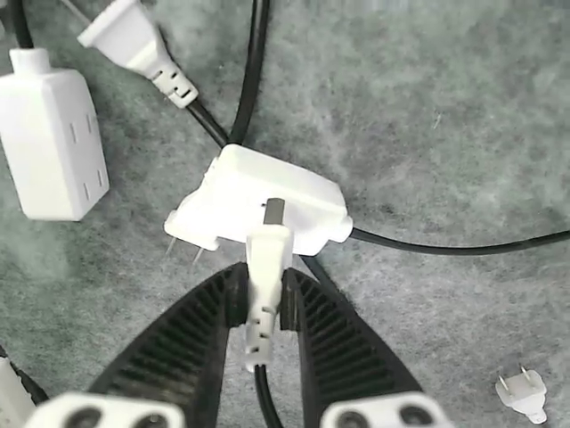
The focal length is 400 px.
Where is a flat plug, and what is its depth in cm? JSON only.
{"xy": [275, 214], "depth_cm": 13.5}
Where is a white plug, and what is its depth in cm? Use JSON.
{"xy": [267, 245], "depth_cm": 12.8}
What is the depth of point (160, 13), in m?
0.137
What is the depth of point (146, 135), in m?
0.158
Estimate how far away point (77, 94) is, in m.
0.140
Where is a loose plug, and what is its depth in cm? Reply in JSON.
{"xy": [129, 36], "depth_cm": 13.1}
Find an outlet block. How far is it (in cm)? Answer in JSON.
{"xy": [49, 143], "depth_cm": 13.2}
